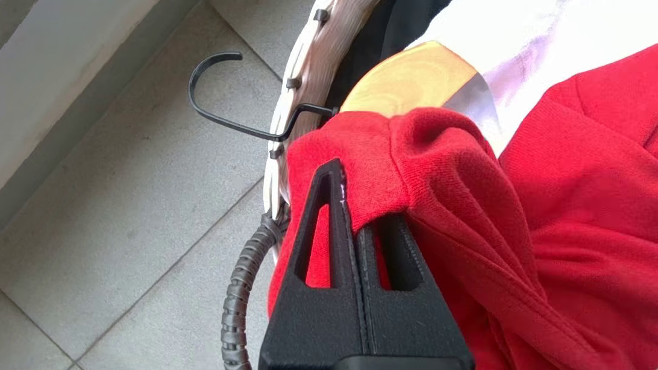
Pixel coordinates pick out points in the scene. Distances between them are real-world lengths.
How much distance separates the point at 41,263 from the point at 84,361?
0.18m

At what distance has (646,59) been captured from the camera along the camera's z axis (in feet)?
0.68

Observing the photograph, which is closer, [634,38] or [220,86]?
[634,38]

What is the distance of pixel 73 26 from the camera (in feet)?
1.16

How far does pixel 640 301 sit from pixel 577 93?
0.11m

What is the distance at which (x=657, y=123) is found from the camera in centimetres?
19.7

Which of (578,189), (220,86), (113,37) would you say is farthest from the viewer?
(220,86)

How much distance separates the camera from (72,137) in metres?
0.51

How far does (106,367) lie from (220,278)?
25.5 centimetres

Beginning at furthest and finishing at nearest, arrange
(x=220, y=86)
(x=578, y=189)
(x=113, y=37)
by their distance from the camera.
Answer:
(x=220, y=86) → (x=113, y=37) → (x=578, y=189)

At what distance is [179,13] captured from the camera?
1.603ft

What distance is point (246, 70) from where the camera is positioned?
0.56 metres

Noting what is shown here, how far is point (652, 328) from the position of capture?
186 mm

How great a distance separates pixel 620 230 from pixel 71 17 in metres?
0.44

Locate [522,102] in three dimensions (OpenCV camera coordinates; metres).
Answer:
(0.113, -0.048, 0.236)

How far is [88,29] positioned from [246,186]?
0.28 meters

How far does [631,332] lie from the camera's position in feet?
0.62

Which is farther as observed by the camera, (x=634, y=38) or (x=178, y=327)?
(x=178, y=327)

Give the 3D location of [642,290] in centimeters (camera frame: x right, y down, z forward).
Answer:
(13.9, 4.7, 18.2)

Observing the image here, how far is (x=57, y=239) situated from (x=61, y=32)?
1.256ft

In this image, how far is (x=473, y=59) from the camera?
22.3 centimetres

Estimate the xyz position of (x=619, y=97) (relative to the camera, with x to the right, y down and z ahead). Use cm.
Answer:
(14.8, -4.5, 20.9)

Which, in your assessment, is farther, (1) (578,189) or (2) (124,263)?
(2) (124,263)
